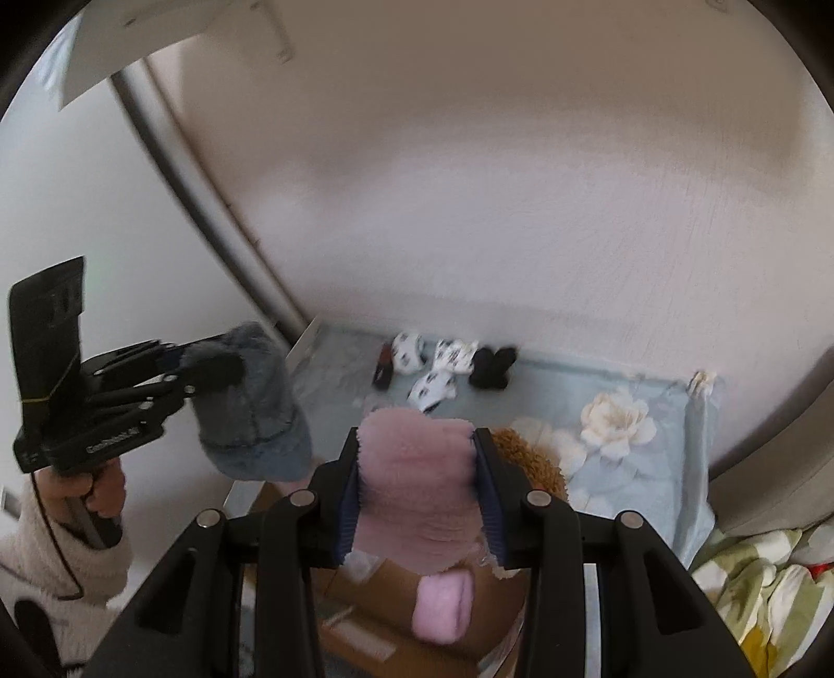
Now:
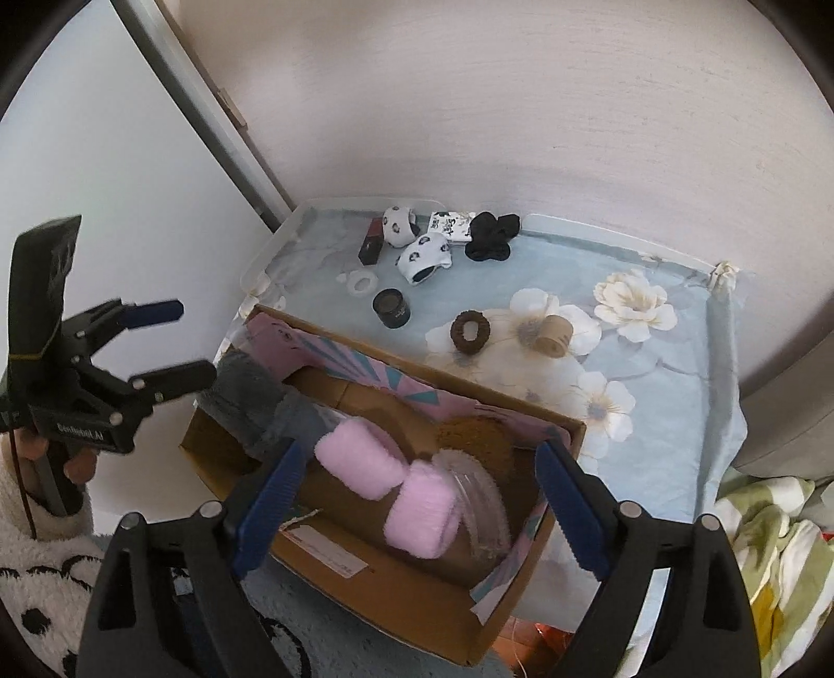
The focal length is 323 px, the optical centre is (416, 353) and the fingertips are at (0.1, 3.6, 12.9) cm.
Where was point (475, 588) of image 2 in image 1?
[480, 661]
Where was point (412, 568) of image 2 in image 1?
[431, 649]
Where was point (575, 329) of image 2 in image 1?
[564, 453]
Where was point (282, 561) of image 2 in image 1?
[328, 651]
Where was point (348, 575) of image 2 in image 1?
[382, 659]
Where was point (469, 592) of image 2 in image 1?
[476, 664]
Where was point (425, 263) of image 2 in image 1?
[433, 398]
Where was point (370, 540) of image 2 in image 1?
[399, 628]
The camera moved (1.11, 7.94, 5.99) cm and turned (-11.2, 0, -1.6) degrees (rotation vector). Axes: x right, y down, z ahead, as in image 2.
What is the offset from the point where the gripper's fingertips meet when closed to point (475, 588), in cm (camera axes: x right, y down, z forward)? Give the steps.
In image 1: (480, 661)
Lens distortion: too large to triangulate
Estimated depth ~ 20.1 cm
Right of the camera ~ 4.6 cm
Down from the camera ~ 18.4 cm
From the fingertips = (right, down, depth) - fingertips = (4.6, 18.4, 20.1) - (0.1, 3.6, 12.9) = (4.5, 14.8, 7.2) cm
Between the fingers? no
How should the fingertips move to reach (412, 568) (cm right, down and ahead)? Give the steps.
In image 1: (431, 649)
Lens distortion: too large to triangulate
Estimated depth ~ 22.8 cm
Right of the camera ~ -0.4 cm
Down from the camera ~ 18.0 cm
From the fingertips = (right, down, depth) - fingertips = (-0.4, 18.0, 22.8) - (0.1, 3.6, 12.9) = (-0.5, 14.4, 9.9) cm
Between the fingers? no
